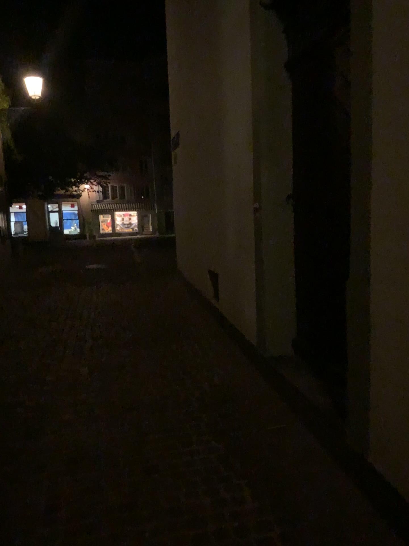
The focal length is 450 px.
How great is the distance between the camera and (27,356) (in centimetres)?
448

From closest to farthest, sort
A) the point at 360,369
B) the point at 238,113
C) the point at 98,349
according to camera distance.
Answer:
the point at 360,369
the point at 238,113
the point at 98,349

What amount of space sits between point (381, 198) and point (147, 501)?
1839 millimetres

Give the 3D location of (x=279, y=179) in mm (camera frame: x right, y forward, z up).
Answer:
(592, 3566, 688)

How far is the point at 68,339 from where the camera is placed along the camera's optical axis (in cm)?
496

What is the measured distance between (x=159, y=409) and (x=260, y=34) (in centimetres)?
301

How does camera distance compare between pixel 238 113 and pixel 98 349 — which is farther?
pixel 98 349

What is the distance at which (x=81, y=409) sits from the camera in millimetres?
3295

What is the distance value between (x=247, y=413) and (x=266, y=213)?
5.10ft

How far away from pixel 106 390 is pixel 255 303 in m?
1.42

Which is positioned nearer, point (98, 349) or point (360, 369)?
point (360, 369)

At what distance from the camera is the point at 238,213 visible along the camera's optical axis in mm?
4309

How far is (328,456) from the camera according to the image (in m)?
2.55

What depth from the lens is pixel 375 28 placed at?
6.22 feet

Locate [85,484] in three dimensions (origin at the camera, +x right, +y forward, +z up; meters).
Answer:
(-0.64, 2.44, -1.16)

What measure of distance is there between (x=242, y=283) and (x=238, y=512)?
2342 mm

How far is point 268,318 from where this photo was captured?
376cm

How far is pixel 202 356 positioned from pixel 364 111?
9.20 ft

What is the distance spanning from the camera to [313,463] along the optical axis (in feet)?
8.23

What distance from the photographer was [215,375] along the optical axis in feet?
12.5

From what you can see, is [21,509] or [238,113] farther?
[238,113]

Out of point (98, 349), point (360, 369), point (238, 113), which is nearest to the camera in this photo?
point (360, 369)

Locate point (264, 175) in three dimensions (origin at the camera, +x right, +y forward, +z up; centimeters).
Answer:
(49, 366, 74)
